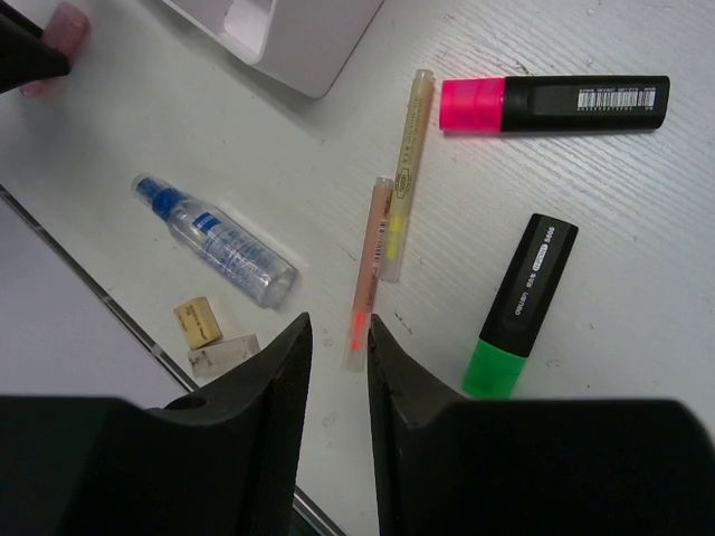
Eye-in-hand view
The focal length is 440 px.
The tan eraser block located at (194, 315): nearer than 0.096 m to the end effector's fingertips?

no

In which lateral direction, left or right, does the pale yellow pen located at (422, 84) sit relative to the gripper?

right

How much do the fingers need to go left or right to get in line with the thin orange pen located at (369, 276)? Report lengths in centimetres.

1.3 cm right

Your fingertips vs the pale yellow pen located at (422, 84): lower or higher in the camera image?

lower

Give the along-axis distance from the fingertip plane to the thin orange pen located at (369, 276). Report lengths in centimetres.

8.4 cm

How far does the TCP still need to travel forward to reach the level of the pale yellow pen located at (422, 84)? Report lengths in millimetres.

152 mm

